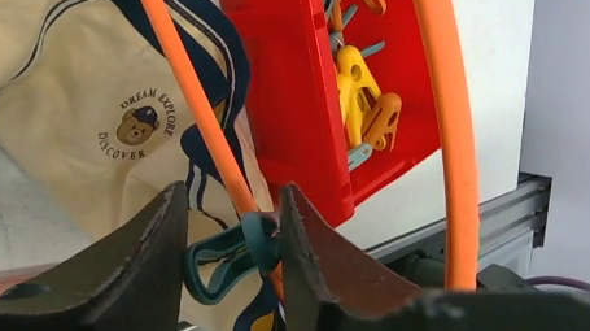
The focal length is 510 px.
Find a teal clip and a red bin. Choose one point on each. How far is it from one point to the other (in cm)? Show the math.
Teal clip: pixel (244, 248), depth ≈ 14.8 cm
Red bin: pixel (272, 4), depth ≈ 25.5 cm
Offset across the image ≈ 9.9 cm
Depth offset = 25.5 - 14.8 = 10.7 cm
Distance = sqrt(offset across the image^2 + depth offset^2) = sqrt(9.9^2 + 10.7^2) = 14.6 cm
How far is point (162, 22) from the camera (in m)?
0.15
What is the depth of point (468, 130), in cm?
10.8
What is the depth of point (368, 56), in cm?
34.5
